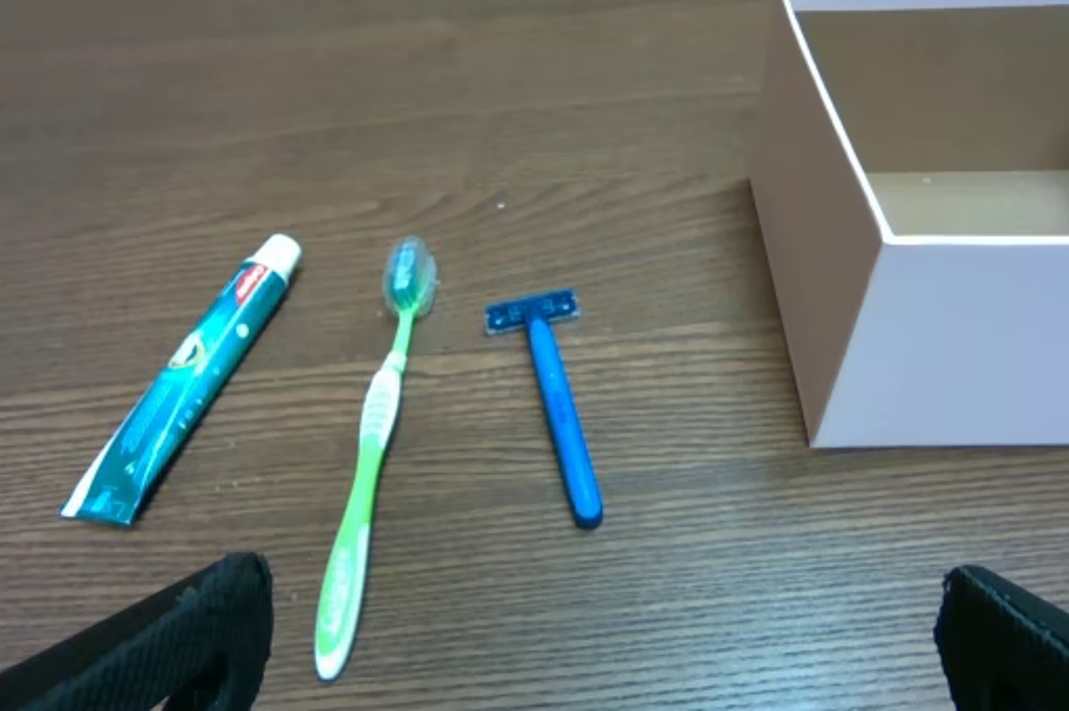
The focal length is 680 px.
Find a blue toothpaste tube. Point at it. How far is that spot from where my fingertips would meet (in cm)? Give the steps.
Where the fingertips would meet: pixel (608, 591), depth ≈ 9.5 cm
Blue toothpaste tube: pixel (114, 486), depth ≈ 24.5 cm
Ahead = object depth − fingertip depth = 24.5 − 9.5 = 15.0 cm
Right of the fingertips ≈ -18.1 cm
Down from the fingertips ≈ 1.6 cm
Total distance = √(ahead² + right² + down²) = √(15.0² + (-18.1)² + 1.6²) = 23.6 cm
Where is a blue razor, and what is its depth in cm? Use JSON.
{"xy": [532, 312], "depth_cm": 30.6}
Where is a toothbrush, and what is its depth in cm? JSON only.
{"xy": [411, 266], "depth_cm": 30.7}
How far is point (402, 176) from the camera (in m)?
0.395
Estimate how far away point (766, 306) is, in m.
0.314
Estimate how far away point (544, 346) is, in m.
0.283
